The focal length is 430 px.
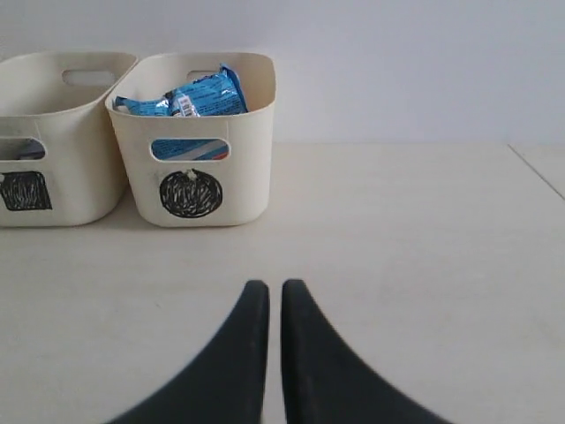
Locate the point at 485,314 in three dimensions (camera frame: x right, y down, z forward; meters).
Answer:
(0.179, 0.107, 0.386)

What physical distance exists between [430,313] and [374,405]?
0.354 metres

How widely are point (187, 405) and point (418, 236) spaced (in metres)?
0.452

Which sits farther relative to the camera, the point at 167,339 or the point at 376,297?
the point at 376,297

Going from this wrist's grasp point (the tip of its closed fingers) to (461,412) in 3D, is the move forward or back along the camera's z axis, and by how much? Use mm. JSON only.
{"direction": "forward", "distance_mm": 189}

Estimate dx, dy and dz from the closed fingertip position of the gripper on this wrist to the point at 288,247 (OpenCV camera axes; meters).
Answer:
(0.008, 0.027, 0.347)

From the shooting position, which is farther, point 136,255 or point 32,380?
point 136,255

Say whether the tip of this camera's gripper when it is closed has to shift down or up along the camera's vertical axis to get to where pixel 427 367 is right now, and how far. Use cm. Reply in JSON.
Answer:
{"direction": "down", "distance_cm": 10.3}

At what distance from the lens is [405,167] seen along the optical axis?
2.032ft

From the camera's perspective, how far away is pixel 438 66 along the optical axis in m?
0.625

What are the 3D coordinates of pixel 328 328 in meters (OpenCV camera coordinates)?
(0.010, 0.028, 0.091)

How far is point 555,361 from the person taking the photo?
0.344 meters

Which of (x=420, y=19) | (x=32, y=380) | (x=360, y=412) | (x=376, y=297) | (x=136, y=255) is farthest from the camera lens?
(x=420, y=19)

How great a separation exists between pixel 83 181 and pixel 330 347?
45.6cm

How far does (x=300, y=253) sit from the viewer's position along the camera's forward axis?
45.9cm

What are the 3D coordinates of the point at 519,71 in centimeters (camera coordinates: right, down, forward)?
(33.9, -17.3, 62.5)

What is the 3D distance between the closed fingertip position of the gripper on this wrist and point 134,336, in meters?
0.291

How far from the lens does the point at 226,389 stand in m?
0.068

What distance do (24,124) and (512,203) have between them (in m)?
0.547

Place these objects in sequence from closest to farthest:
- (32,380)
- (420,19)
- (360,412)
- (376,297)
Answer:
(360,412) → (32,380) → (376,297) → (420,19)

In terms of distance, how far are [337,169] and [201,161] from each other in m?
0.238

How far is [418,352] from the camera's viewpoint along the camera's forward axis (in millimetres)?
352

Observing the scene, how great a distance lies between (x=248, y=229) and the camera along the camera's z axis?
498 mm

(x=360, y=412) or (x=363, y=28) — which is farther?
(x=363, y=28)

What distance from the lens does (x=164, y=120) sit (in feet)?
1.358

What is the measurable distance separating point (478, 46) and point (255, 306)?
625 mm

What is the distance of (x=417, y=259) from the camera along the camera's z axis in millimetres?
450
